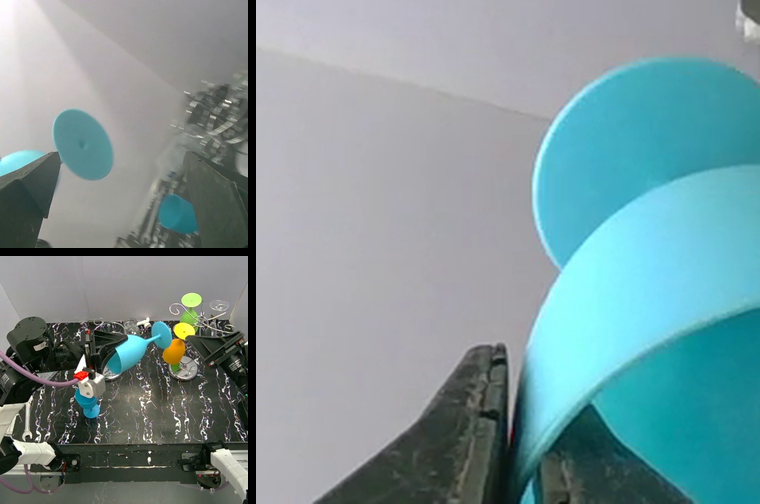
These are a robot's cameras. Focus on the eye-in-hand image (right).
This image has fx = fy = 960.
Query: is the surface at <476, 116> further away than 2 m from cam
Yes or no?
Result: no
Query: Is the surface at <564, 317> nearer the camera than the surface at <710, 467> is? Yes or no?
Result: yes
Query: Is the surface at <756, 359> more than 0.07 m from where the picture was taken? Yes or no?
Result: yes
